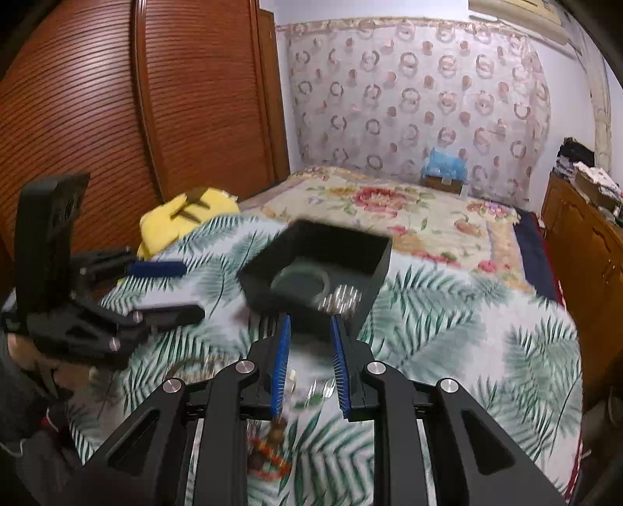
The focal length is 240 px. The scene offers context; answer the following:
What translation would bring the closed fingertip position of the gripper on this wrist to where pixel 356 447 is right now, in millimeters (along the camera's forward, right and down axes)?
(15, 35, 109)

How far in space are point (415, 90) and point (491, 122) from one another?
2.170 feet

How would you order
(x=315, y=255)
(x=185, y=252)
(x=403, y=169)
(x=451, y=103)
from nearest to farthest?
1. (x=315, y=255)
2. (x=185, y=252)
3. (x=451, y=103)
4. (x=403, y=169)

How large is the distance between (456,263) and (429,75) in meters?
1.63

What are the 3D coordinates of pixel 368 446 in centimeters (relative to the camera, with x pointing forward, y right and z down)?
(14.4, 4.5, 14.4)

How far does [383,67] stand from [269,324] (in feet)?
6.89

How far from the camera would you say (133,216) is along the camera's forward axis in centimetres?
75.4

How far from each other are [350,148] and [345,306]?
2076 mm

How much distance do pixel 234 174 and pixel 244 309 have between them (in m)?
1.05

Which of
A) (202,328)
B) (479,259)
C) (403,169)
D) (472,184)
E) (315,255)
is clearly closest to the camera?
(202,328)

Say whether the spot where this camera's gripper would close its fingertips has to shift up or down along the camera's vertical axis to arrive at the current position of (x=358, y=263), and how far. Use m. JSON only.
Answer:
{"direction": "up", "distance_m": 0.036}

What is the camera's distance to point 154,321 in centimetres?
12.6

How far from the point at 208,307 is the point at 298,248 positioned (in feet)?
0.47

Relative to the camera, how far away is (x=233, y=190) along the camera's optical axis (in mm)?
1164

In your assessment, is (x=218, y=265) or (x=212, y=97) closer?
(x=218, y=265)

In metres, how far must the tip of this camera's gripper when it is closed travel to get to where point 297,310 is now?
0.09

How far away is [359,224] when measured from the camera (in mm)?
958

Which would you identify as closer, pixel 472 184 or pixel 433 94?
pixel 433 94

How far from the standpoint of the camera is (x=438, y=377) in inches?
7.11

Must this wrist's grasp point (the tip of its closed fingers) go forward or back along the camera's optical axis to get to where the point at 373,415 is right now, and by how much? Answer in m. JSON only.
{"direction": "back", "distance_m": 0.064}

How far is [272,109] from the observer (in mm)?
1219

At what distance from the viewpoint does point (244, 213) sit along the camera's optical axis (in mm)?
960

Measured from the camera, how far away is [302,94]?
72.55 inches

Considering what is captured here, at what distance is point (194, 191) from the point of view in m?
0.72

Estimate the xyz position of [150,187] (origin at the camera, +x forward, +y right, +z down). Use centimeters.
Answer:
(78.3, -65.0, -30.8)

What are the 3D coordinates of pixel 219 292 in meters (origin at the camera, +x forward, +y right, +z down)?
(0.301, -0.121, 0.040)

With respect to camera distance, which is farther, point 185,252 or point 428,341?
point 185,252
